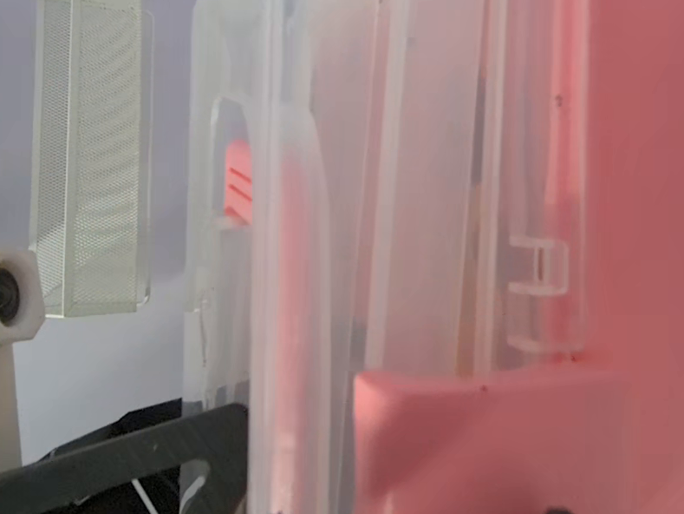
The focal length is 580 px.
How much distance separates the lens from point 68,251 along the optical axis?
564 millimetres

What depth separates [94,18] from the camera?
0.58 meters

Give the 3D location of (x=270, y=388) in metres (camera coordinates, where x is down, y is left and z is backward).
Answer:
(0.024, 0.013, -0.120)

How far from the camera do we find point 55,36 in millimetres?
640

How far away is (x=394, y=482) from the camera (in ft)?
0.30

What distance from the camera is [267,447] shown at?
0.397ft

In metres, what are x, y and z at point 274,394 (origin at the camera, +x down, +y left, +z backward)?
(0.025, 0.013, -0.120)

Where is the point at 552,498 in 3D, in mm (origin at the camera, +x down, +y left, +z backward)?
(37, -35, -96)

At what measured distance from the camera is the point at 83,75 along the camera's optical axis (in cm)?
57.2

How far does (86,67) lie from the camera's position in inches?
22.57

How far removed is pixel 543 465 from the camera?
0.10 meters

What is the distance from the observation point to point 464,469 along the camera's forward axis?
94 millimetres
